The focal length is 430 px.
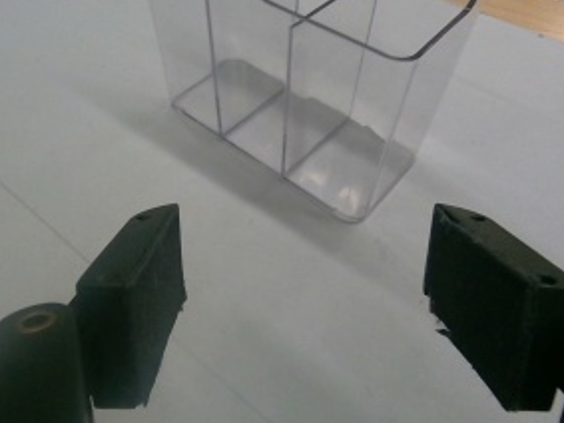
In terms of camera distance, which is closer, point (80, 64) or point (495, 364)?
point (495, 364)

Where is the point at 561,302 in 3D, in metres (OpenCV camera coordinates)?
(0.044, 0.014, 0.069)

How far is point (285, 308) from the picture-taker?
0.175 meters

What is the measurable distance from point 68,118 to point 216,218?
108 millimetres

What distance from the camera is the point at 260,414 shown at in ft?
0.499

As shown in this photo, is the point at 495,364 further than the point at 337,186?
No

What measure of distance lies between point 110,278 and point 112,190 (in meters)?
0.150

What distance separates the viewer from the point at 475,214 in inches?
3.74

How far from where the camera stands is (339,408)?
155 mm

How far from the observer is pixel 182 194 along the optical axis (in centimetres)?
20.7

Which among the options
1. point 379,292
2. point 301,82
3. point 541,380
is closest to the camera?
point 541,380

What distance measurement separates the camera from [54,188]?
0.206 metres

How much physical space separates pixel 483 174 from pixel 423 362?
0.347 ft

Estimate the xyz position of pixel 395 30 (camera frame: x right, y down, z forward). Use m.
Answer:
(0.076, -0.122, 0.294)

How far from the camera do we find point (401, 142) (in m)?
0.176

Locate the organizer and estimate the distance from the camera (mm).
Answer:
[313,72], 152 mm

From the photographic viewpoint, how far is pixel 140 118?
23.6 centimetres

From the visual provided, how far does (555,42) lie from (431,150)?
5.62 inches
